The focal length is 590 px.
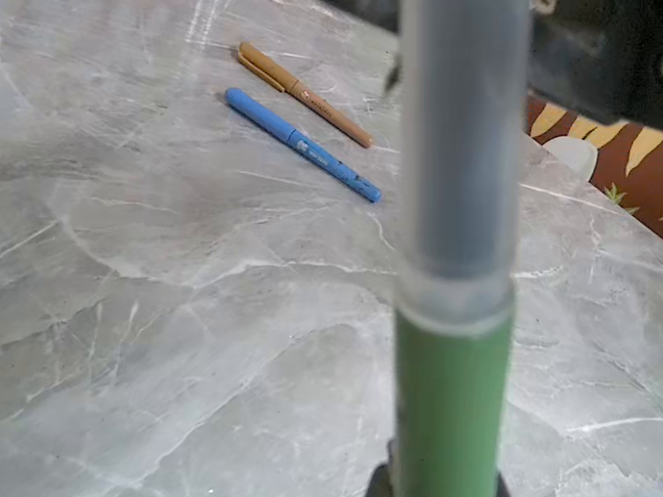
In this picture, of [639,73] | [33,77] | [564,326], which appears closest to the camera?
[639,73]

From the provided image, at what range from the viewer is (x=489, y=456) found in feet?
0.21

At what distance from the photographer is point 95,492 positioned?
0.876 feet

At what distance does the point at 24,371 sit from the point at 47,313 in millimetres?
28

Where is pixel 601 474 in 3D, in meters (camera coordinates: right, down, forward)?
(0.171, 0.131, 0.367)

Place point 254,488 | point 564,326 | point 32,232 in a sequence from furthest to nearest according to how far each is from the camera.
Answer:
point 564,326 > point 32,232 > point 254,488

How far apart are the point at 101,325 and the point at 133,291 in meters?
0.02

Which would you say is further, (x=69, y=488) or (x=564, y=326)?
(x=564, y=326)

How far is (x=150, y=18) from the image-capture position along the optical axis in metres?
0.50

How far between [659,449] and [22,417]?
379 mm

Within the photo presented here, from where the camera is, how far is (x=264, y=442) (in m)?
0.30

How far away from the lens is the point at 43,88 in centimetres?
40.0

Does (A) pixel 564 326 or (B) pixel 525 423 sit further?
(A) pixel 564 326

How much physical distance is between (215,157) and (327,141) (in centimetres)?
10.1

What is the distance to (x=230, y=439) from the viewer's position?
299 mm

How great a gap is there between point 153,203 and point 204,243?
1.50 inches

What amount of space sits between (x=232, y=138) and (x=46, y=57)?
0.13 meters

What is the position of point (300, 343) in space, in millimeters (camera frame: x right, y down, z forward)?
(-14, 47, 346)

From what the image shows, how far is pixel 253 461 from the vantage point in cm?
29.5

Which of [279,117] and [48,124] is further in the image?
[279,117]

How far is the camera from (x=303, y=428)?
0.32 m

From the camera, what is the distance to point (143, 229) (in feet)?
1.18

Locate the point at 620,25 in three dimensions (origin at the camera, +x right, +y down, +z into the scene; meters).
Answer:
(0.050, -0.036, 0.093)
